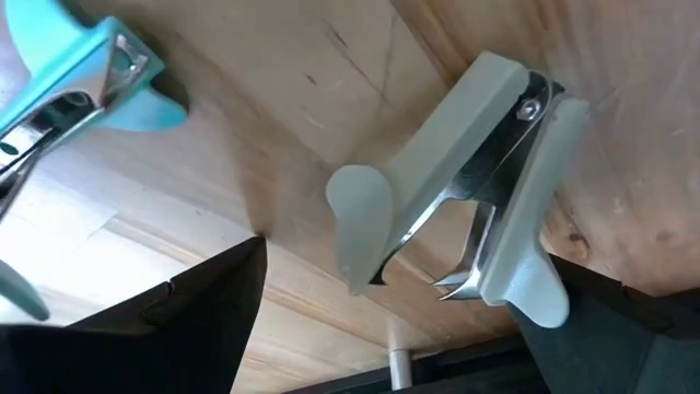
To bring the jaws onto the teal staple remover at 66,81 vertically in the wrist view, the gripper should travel 2.1 inches up.
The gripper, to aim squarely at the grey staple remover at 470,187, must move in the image up.
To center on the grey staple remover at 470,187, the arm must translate right.
